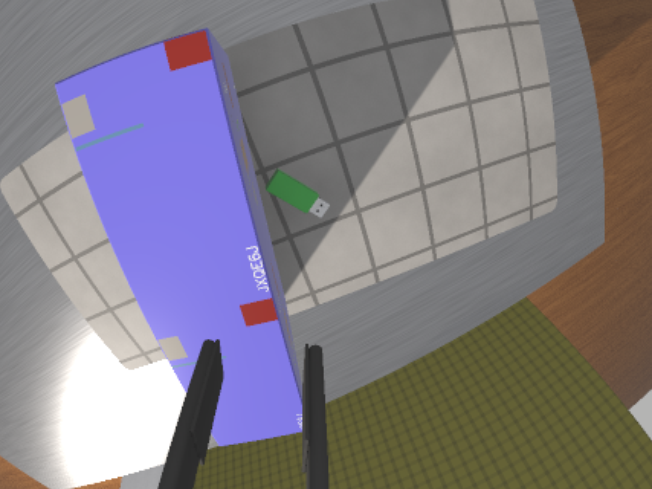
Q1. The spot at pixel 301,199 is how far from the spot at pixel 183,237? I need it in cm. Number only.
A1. 14.3

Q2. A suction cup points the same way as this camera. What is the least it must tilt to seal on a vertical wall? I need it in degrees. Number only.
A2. 61

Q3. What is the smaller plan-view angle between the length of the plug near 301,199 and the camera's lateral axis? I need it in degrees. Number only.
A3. 36

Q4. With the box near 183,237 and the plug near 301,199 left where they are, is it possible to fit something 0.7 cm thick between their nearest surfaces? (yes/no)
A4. No

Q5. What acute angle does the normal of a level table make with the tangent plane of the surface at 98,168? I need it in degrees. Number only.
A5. 90

